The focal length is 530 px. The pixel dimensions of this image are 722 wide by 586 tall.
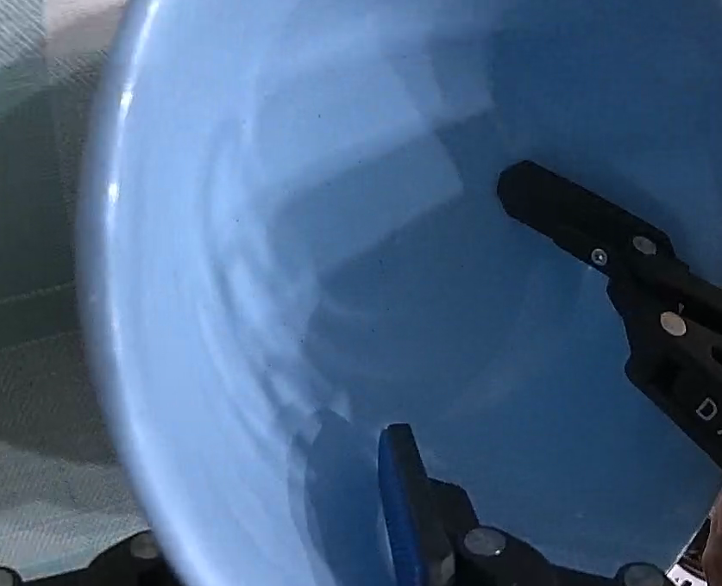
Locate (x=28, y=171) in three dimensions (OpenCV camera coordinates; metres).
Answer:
(-0.087, -0.033, 0.117)

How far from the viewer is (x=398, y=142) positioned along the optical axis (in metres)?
0.14

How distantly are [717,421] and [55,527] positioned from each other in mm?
196

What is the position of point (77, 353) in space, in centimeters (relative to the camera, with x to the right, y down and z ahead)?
(-8.1, 1.7, 13.6)

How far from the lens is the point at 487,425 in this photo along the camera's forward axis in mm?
162

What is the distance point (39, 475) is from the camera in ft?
0.44

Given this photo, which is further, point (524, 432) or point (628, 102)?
point (524, 432)

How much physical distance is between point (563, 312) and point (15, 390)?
175 mm

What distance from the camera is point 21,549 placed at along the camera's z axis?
0.13 meters

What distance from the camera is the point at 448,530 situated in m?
0.09

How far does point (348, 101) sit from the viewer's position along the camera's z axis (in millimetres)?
131

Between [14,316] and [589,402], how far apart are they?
178 mm

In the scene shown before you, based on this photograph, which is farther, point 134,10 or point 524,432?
point 524,432

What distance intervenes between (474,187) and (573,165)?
34 mm

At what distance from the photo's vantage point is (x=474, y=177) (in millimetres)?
159

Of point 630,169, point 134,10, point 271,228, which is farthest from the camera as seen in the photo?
point 630,169

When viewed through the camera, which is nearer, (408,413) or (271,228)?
(271,228)

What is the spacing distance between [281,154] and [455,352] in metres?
0.08

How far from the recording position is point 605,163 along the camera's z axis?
0.15 metres

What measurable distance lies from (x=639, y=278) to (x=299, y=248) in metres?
0.09

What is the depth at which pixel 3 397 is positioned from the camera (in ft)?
0.41

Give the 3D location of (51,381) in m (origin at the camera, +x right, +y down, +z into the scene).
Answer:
(-0.089, 0.025, 0.132)

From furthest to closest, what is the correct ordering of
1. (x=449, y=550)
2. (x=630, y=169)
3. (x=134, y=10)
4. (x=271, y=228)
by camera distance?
(x=630, y=169) > (x=271, y=228) > (x=449, y=550) > (x=134, y=10)
